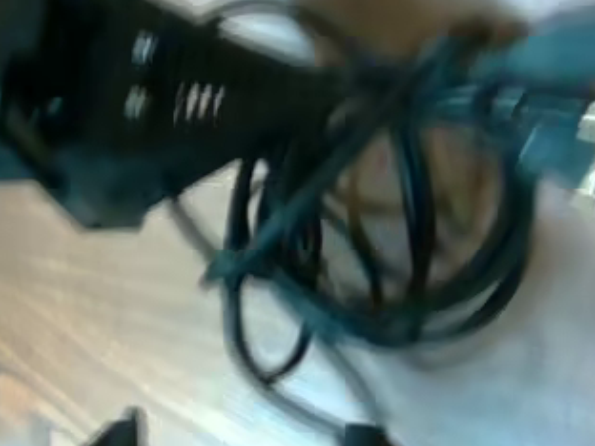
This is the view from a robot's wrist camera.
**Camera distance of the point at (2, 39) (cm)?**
17.3

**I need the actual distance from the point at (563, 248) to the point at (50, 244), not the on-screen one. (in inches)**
15.8

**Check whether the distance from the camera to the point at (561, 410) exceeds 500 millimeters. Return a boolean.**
false

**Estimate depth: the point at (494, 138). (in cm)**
19.7

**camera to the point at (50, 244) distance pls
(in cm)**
49.5

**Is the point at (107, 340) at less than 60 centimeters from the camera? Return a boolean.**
true

